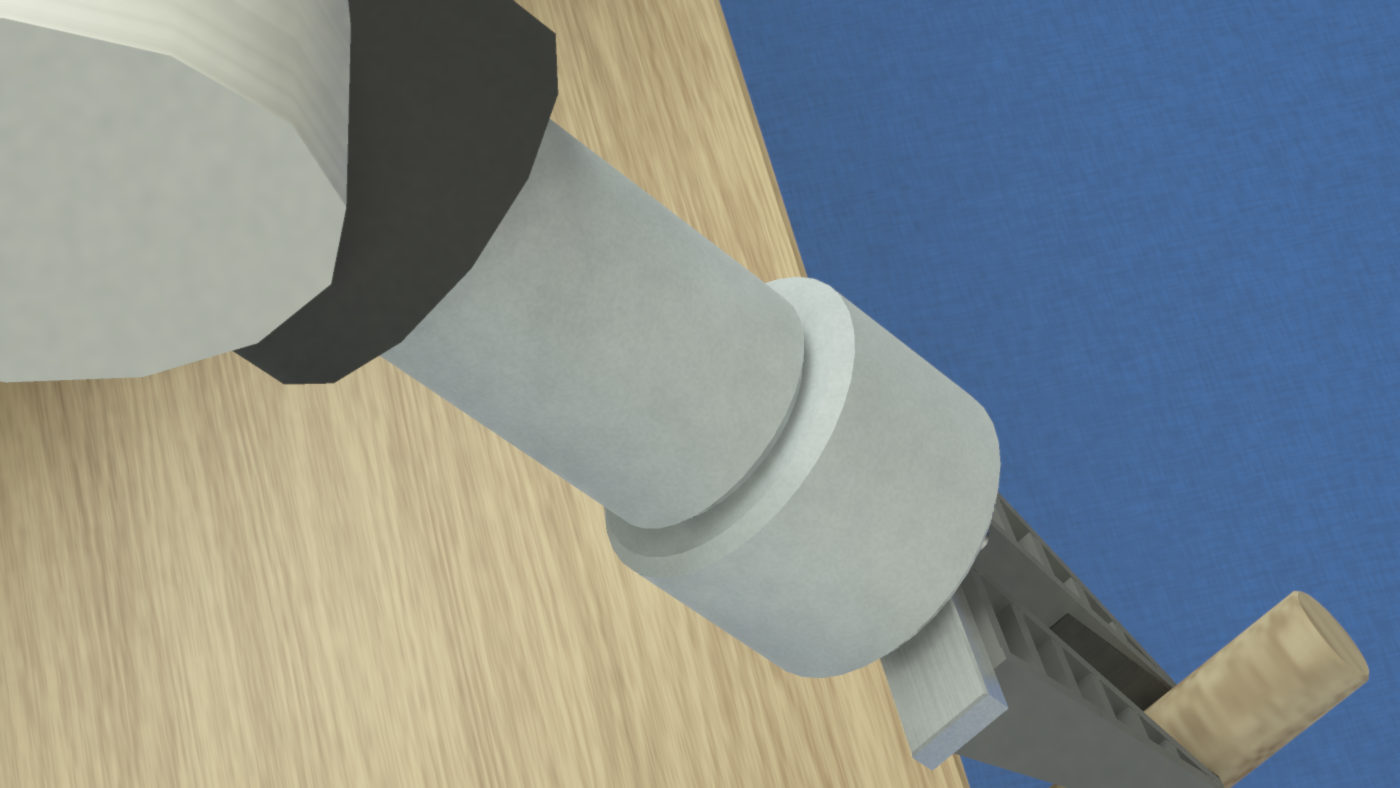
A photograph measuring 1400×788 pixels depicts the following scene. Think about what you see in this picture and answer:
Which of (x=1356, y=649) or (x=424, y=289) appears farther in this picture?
(x=1356, y=649)

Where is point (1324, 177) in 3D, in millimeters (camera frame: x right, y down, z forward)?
(364, -126, 1567)

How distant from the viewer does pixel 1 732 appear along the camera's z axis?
63.8cm

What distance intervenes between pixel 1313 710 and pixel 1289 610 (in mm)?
19

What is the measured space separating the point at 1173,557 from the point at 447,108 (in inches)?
43.93

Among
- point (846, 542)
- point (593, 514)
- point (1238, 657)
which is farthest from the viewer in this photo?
point (593, 514)

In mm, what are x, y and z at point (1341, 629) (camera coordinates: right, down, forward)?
(123, 45, 515)

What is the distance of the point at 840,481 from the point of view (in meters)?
0.432

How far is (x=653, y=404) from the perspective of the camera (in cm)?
42.0

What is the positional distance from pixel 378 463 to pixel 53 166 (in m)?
0.330

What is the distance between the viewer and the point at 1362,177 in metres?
1.568

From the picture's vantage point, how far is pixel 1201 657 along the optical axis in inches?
56.02

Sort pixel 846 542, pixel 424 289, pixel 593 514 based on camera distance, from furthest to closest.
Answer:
1. pixel 593 514
2. pixel 846 542
3. pixel 424 289

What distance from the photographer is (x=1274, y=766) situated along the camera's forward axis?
4.573ft

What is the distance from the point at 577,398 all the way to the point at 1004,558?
0.115 metres

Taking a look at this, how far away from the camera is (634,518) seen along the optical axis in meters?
0.442

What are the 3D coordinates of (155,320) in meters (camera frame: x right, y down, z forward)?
(-0.077, -0.010, 0.382)

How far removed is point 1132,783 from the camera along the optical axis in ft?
1.603

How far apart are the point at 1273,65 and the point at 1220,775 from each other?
115.4cm

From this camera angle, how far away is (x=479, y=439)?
26.63 inches

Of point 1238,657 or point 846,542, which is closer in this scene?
point 846,542

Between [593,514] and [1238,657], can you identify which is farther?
[593,514]

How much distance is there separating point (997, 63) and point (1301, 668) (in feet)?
3.722
